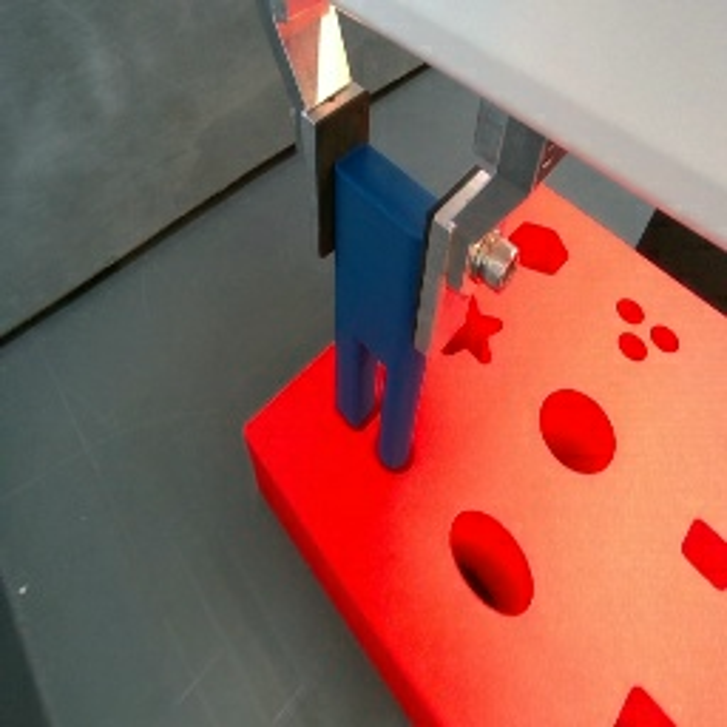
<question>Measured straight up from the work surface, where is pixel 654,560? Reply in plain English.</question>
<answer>Its height is 4.9 centimetres.</answer>
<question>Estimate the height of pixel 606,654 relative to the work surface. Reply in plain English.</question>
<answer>It's 4.9 centimetres up.</answer>
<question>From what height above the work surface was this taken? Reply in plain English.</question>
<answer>The camera is at 23.0 centimetres.</answer>
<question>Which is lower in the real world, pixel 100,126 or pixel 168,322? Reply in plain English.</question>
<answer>Pixel 168,322 is lower.</answer>
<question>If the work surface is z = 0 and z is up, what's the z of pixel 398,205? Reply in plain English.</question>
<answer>It's 14.8 centimetres up.</answer>
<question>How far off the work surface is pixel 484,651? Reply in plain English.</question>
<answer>It's 4.9 centimetres up.</answer>
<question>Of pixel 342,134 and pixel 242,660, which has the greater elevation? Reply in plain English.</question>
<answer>Pixel 342,134 is higher.</answer>
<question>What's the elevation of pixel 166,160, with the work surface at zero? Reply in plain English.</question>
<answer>It's 3.2 centimetres up.</answer>
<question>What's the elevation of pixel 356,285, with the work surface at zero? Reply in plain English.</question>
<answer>Its height is 12.1 centimetres.</answer>
